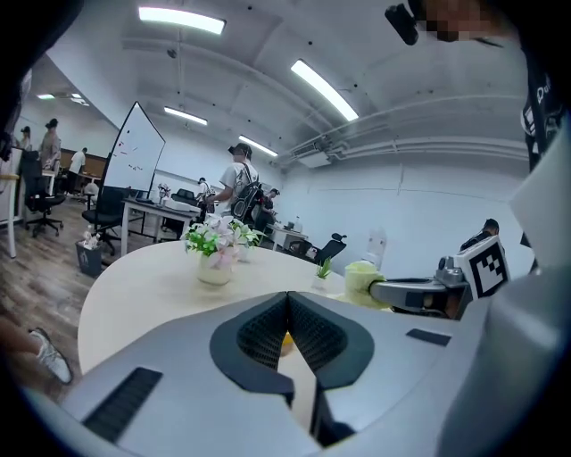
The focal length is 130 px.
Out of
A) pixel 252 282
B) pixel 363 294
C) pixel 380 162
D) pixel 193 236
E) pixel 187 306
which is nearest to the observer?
pixel 363 294

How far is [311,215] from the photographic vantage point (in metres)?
3.870

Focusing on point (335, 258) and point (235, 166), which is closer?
point (235, 166)

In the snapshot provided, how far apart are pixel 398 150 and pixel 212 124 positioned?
5041mm

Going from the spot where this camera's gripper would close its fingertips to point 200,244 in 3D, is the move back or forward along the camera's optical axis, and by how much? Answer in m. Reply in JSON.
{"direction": "forward", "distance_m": 0.192}

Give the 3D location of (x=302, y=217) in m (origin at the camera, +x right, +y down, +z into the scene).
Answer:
(0.546, -0.315, 4.145)

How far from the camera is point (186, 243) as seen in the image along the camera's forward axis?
308 mm

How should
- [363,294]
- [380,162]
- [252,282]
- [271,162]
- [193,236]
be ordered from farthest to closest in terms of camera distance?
1. [271,162]
2. [380,162]
3. [252,282]
4. [193,236]
5. [363,294]

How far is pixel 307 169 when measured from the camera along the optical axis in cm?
451.9

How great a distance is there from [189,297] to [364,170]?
3641mm

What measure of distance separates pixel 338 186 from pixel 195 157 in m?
4.524

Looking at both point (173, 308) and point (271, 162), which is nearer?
point (173, 308)

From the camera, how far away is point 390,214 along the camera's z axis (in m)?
2.211

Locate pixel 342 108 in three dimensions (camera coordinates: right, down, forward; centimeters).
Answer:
(86.7, -182.0, 157.4)

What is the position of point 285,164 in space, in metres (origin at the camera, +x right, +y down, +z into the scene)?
(0.027, -2.486, 5.052)

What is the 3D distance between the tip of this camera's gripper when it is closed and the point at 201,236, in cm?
29.3

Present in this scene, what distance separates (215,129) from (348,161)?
4.343 metres

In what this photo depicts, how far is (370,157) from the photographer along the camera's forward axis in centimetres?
271.5

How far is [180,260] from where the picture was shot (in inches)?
16.16

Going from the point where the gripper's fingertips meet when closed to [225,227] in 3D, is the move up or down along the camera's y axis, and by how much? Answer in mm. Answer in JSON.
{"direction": "up", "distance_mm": 54}

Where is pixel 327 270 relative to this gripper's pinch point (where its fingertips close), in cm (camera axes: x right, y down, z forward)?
(16.7, 12.2, 41.9)

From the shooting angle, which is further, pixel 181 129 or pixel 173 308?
pixel 181 129

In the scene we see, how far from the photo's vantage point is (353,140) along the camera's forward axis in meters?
2.771

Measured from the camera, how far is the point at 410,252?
1789 mm

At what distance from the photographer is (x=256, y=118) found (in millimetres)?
3083

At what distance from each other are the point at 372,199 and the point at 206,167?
4907mm

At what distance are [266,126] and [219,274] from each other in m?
4.315
